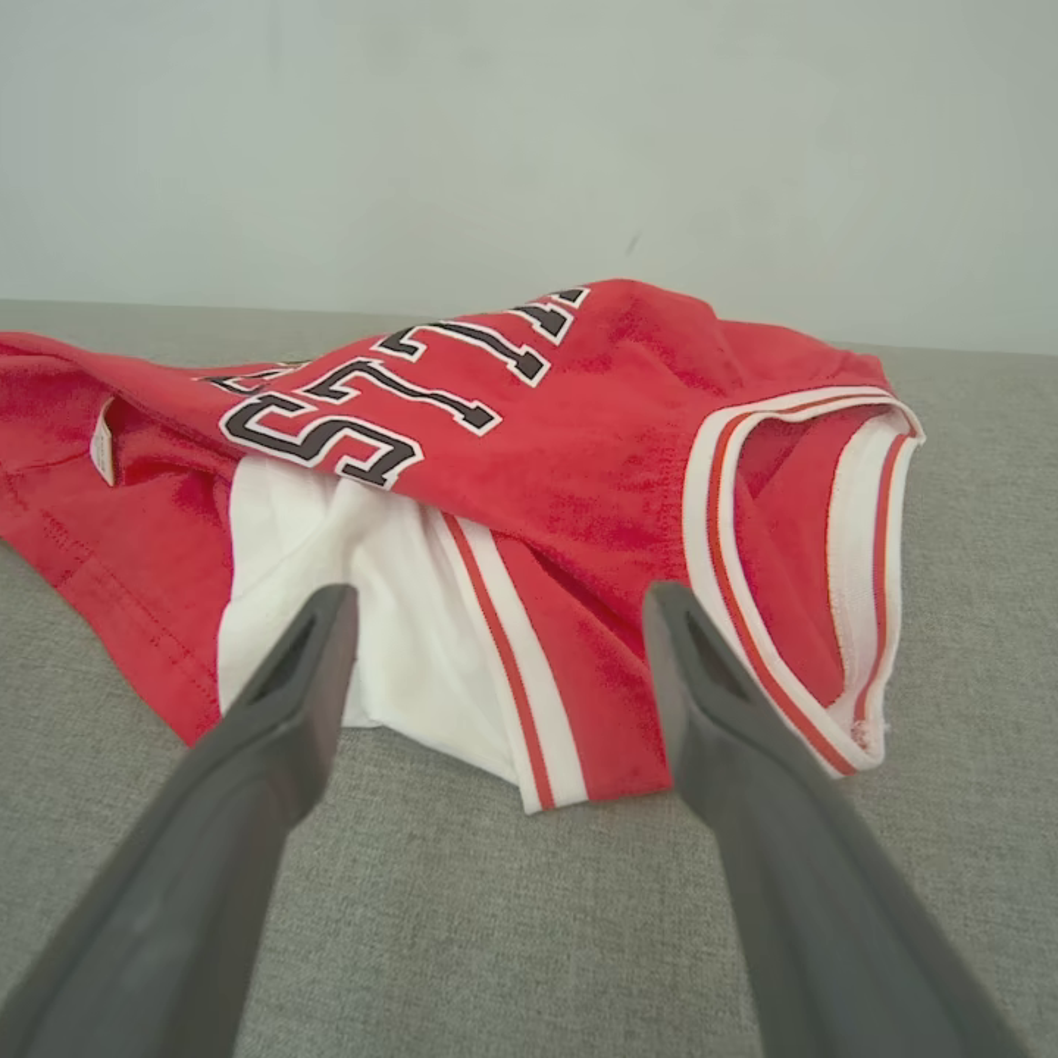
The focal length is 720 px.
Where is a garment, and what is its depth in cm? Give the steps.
Position in the image: (579, 445)
Edge pixels: (60, 589), (897, 517)
Span in the image = √((897 − 60)² + (589 − 517)²) = 840 px
Real span ≈ 27.3 cm
Distance = focal length × real span / span in the image = 720 × 27.3 / 840 = 23.4 cm
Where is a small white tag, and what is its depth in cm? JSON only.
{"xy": [103, 435], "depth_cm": 28.1}
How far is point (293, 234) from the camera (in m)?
0.59
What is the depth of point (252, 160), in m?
0.56
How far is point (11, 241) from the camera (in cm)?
65.3
